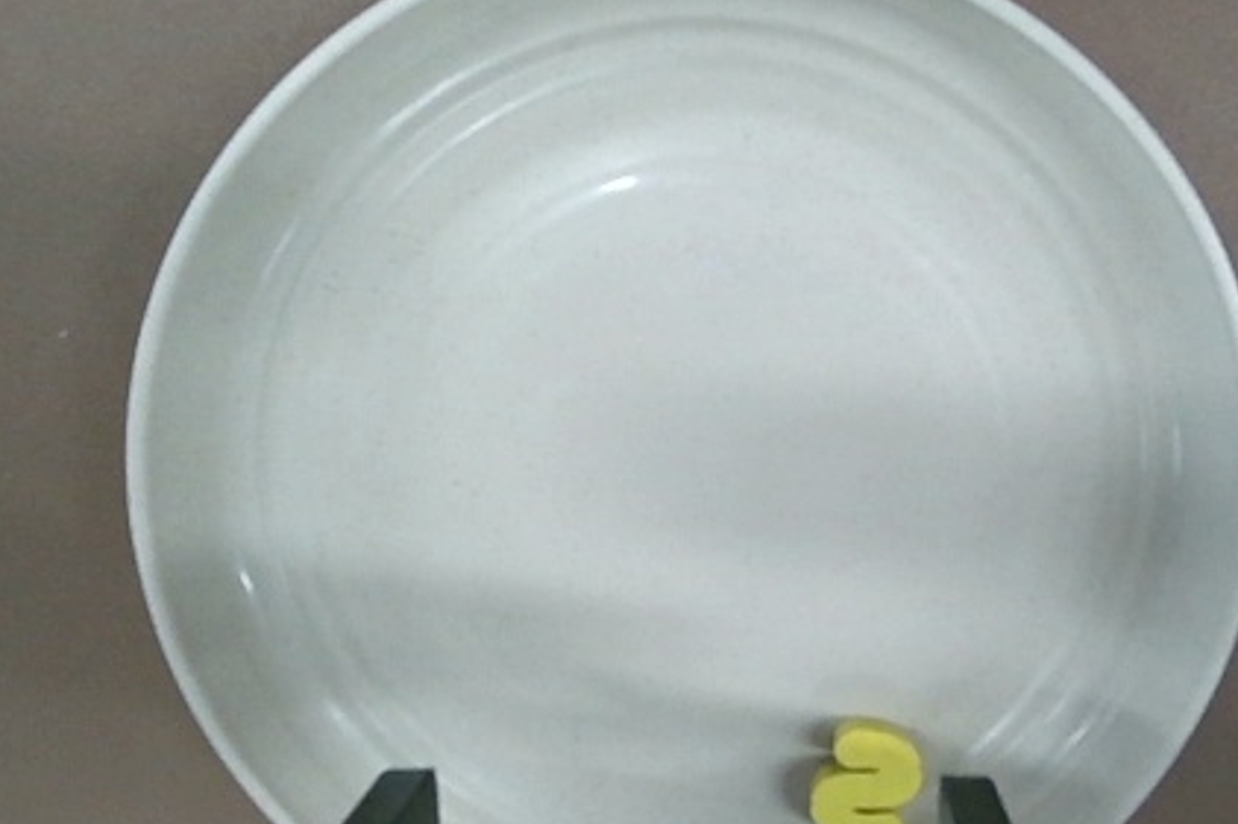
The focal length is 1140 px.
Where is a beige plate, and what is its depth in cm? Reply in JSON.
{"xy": [708, 294], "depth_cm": 21.0}
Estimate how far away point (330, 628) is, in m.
0.22
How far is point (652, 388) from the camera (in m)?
0.21
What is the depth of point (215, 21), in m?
0.20
